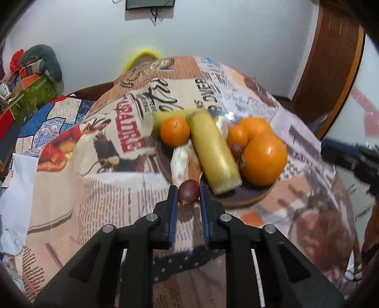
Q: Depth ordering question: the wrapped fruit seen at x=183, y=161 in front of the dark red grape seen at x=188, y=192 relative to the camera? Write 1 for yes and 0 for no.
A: 0
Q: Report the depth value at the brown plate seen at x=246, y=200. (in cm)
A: 15.6 centimeters
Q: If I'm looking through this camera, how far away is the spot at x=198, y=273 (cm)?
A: 10.6 centimeters
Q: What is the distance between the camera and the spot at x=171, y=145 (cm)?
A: 17.8 centimeters
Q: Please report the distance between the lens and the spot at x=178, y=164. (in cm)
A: 15.8 centimeters
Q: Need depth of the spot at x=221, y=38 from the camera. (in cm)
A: 107.9 centimeters
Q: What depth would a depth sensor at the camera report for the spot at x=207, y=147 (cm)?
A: 16.7 centimeters
